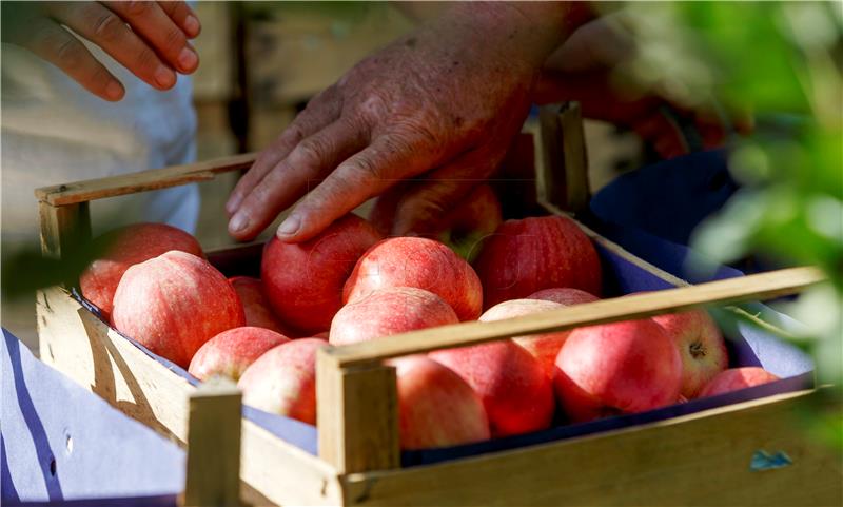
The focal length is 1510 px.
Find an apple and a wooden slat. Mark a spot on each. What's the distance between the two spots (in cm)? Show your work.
Apple: at (417, 273), depth ~ 93.0 cm
Wooden slat: at (579, 314), depth ~ 73.8 cm
Difference across the image ~ 8.1 cm
Depth difference = 93.0 - 73.8 = 19.2 cm
Straight-line distance = sqrt(difference across the image**2 + depth difference**2) = sqrt(8.1**2 + 19.2**2) = 20.8 cm
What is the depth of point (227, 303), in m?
0.939
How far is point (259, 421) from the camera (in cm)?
76.6
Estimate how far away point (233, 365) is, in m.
0.866
